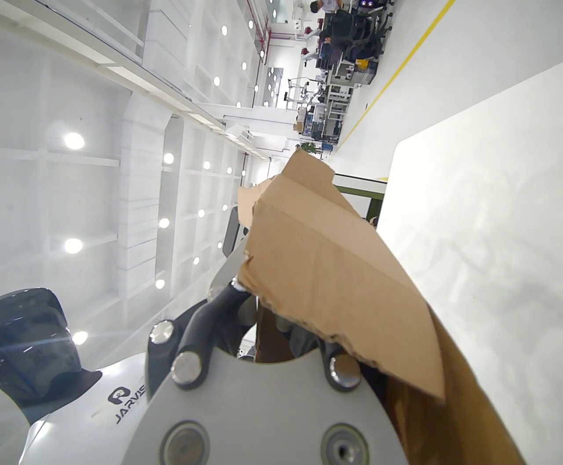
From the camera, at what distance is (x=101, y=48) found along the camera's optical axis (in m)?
2.703

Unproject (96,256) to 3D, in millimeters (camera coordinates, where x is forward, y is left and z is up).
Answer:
(3713, 3284, -724)

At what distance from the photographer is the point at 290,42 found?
247.41 inches

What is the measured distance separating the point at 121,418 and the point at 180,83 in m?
5.498

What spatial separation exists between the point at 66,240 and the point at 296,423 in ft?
15.380

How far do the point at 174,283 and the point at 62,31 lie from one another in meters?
5.093

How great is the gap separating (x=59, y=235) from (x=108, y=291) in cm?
146.0

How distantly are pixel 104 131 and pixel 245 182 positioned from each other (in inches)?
182.00

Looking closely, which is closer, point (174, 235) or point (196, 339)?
point (196, 339)

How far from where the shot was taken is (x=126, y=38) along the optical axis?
3248mm

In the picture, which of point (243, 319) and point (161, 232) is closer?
point (243, 319)

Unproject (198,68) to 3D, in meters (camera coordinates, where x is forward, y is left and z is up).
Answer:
(4.795, 1.780, 3.540)

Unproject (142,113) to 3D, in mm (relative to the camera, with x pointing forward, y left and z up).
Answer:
(3875, 2504, 1995)

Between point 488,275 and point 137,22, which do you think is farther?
point 137,22

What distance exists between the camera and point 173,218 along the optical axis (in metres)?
5.065

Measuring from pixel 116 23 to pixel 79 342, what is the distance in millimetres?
5394

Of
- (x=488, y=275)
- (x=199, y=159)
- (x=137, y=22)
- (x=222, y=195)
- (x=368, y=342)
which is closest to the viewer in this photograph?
(x=368, y=342)

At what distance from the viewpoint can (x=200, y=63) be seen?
191.87 inches

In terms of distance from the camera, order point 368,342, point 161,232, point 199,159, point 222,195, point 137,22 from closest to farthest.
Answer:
point 368,342 < point 137,22 < point 161,232 < point 199,159 < point 222,195

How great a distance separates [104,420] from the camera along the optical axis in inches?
11.17

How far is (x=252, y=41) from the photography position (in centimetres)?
640.3

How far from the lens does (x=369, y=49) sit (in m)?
2.849

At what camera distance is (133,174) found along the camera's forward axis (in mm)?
3951
